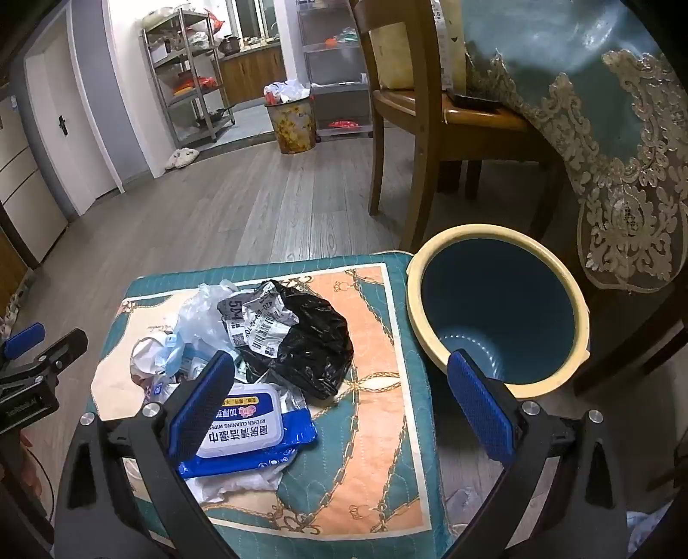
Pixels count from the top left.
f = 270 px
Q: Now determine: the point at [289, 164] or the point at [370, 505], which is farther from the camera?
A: the point at [289, 164]
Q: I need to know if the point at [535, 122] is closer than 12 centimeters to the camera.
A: no
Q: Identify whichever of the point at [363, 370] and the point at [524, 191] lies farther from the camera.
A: the point at [524, 191]
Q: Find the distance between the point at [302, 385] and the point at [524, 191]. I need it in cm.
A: 114.5 centimeters
